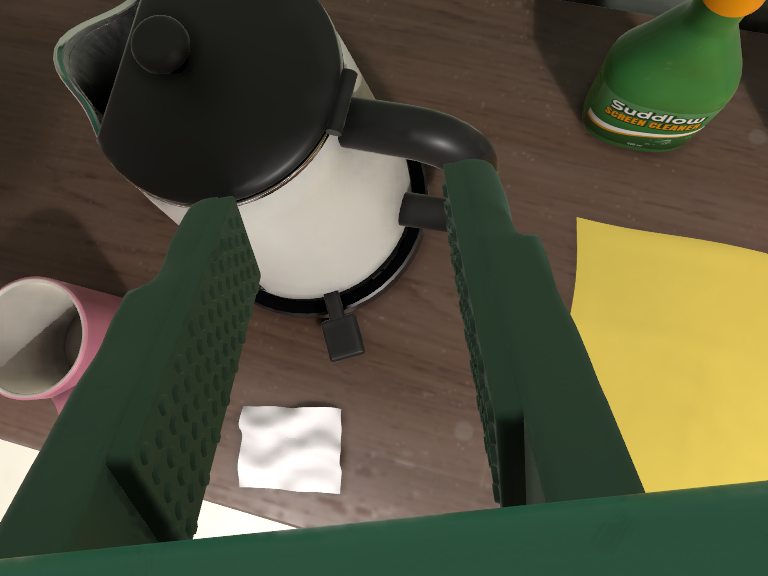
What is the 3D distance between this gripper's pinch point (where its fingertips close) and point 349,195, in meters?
0.18

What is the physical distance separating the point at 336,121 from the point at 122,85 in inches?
3.88

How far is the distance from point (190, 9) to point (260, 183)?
8.5 centimetres

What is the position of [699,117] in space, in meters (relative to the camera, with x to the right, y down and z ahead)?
(0.204, -0.110, 0.392)

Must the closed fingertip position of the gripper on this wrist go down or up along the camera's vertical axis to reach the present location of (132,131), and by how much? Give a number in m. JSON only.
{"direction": "up", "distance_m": 0.047}

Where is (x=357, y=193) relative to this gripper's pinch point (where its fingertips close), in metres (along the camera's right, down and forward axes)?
(-0.006, -0.030, 0.183)

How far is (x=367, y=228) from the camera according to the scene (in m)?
0.37

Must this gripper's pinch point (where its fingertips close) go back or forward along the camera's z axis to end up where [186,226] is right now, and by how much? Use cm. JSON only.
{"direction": "back", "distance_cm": 2.3}

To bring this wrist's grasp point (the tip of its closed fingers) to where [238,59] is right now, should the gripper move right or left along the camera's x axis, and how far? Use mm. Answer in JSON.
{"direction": "left", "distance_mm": 54}

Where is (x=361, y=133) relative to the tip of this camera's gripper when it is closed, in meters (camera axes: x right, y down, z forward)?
(-0.002, -0.048, 0.128)

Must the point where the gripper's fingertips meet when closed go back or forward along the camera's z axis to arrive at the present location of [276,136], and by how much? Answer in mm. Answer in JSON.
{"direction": "forward", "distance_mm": 113}

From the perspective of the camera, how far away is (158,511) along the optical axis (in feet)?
0.27

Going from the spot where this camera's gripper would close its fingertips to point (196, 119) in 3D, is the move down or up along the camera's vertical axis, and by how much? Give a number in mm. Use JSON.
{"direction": "up", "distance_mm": 51}

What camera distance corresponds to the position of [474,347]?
0.283 feet

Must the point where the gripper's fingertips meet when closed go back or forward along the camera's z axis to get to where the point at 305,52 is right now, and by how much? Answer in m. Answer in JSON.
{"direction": "forward", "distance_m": 0.117}

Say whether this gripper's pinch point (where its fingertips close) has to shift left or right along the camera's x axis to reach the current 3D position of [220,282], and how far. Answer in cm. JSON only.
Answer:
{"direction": "left", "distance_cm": 2.2}

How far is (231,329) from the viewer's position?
11.6cm

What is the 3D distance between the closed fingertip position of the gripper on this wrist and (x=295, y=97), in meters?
0.13

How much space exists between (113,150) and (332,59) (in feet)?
0.34

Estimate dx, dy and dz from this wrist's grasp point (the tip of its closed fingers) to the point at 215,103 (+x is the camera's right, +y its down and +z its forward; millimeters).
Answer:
(-64, -58, 115)
